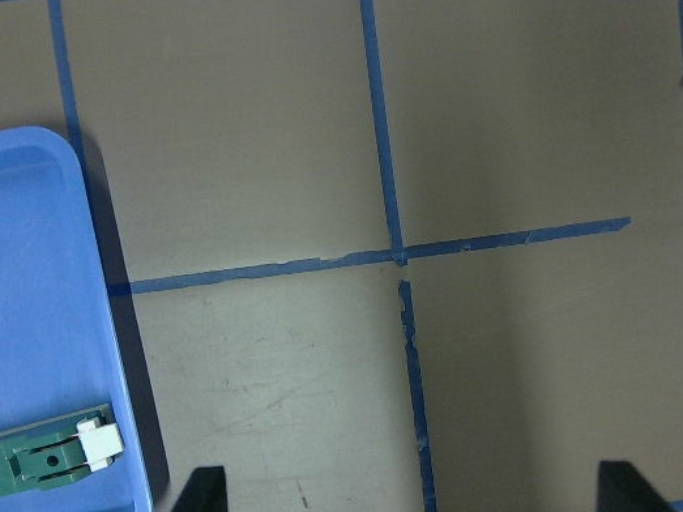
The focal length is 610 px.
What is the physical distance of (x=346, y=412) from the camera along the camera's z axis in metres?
0.494

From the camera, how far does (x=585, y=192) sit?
47.4 cm

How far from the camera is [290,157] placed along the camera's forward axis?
47.9 cm

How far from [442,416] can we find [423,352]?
55mm

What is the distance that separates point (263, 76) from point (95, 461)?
32.0 cm

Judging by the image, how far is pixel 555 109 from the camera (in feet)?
1.539

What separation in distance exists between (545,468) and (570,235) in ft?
0.630

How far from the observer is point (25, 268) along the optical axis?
491 mm

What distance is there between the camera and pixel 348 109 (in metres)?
0.474

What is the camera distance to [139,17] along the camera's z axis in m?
0.473

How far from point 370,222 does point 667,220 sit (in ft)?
0.776

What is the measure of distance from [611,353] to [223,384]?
31.5 cm

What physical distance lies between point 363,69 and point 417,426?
289 millimetres

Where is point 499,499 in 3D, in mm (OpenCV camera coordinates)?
(131, 202, 497)

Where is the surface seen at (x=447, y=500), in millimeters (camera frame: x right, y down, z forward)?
(88, 203, 498)

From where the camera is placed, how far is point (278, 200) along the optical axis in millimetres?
482

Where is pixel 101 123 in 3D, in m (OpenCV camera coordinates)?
(-0.188, -0.104, 0.481)

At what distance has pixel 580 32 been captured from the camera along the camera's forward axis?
46.4cm

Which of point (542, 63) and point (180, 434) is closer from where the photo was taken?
point (542, 63)
